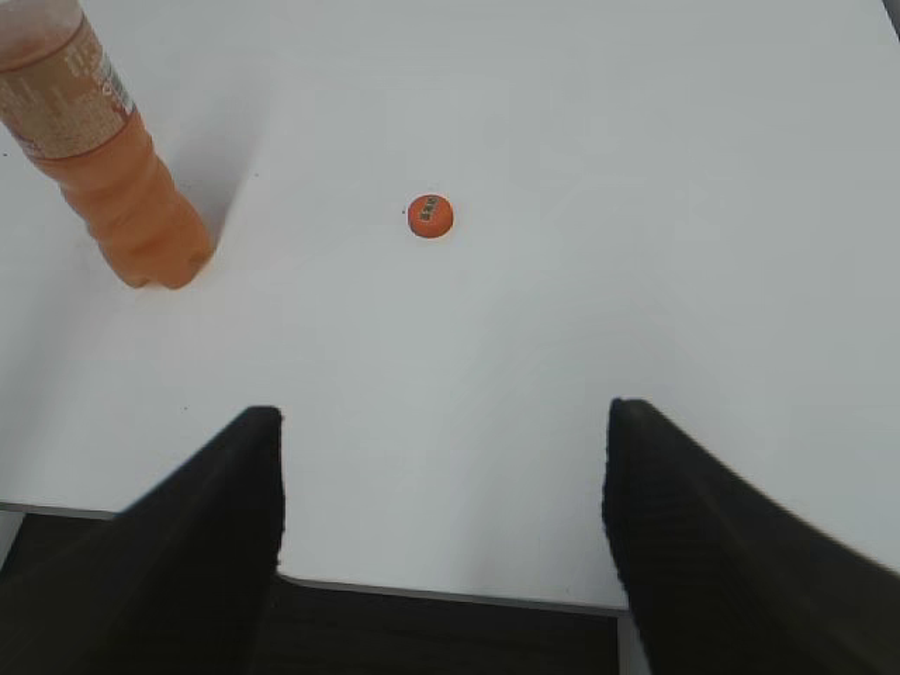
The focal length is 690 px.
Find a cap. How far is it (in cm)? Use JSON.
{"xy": [432, 214], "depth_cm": 44.5}
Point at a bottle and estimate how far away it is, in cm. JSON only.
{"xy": [99, 156], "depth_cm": 35.1}
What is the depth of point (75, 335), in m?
0.426
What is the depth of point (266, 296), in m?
0.435
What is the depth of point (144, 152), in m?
0.374
